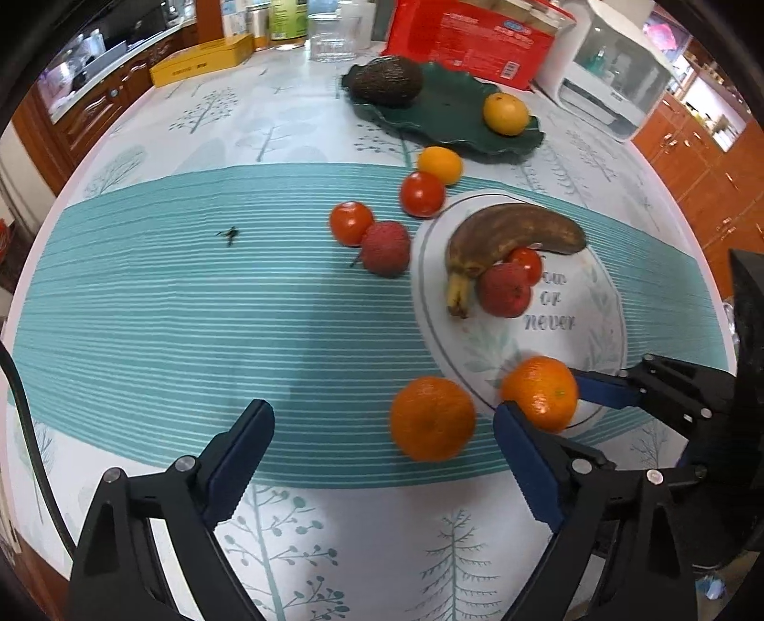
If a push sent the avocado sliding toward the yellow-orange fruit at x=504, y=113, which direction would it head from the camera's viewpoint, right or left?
right
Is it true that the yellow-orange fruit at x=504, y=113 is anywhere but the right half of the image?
no
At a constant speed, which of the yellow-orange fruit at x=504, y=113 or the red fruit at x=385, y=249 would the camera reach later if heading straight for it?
the yellow-orange fruit
